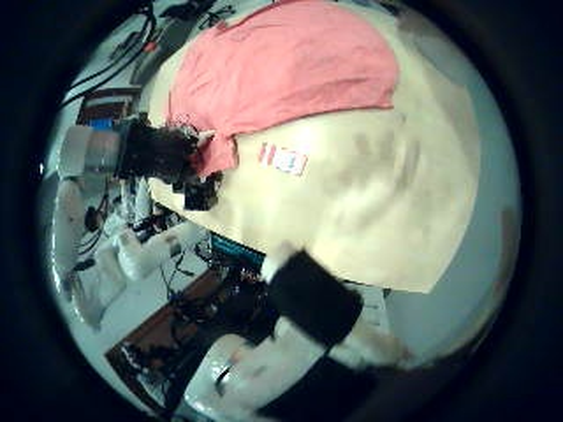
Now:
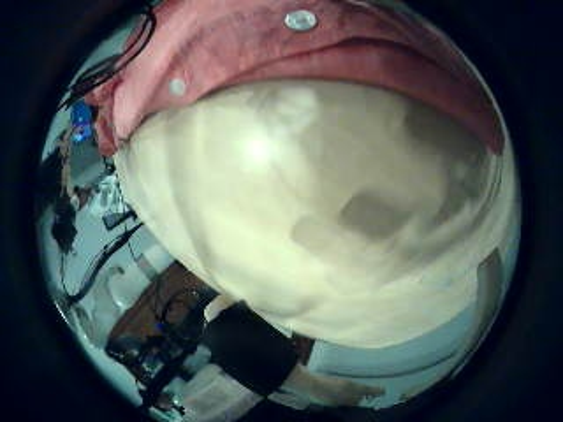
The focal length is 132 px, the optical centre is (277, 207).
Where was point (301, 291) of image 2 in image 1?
[322, 151]
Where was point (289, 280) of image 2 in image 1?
[312, 144]
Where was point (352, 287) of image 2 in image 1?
[344, 130]
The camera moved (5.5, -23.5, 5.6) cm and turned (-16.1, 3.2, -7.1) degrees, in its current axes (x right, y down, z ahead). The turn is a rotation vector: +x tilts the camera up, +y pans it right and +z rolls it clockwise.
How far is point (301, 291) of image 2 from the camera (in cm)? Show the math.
Same point in image 1: (322, 151)
Lens distortion: too large to triangulate
Depth ~ 12.8 cm
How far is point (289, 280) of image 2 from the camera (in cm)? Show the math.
Same point in image 1: (312, 144)
Lens distortion: too large to triangulate
Depth ~ 12.5 cm
